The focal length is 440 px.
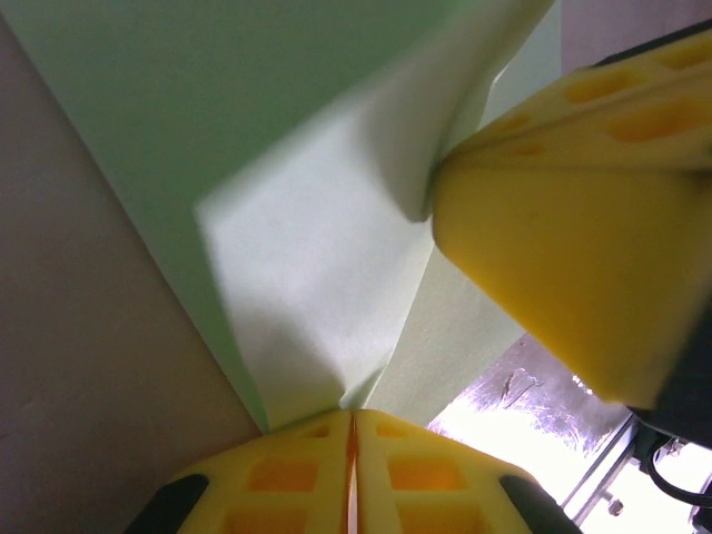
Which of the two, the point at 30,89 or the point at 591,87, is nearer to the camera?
the point at 30,89

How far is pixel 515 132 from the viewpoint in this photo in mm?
65

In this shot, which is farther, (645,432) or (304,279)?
(645,432)

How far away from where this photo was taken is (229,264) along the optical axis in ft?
0.213

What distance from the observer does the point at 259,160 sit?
6.3 cm

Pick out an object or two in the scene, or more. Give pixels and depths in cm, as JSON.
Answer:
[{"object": "sheet", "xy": [317, 256], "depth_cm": 7.4}]

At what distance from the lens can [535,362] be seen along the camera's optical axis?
0.140 m

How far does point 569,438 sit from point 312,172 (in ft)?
0.577

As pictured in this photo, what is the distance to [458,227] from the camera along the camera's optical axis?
67 millimetres

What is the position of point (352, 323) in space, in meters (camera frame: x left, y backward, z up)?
(-0.001, -0.083, -0.010)

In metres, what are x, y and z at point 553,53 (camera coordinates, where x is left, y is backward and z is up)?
(-0.046, -0.097, 0.049)

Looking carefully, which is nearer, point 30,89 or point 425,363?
point 30,89

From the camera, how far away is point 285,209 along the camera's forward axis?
0.067 meters

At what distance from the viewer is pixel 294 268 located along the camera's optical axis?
0.072m

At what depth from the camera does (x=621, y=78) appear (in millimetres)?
68

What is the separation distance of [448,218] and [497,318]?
0.190 ft

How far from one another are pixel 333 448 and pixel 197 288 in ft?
0.112

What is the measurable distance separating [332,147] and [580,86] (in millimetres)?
42
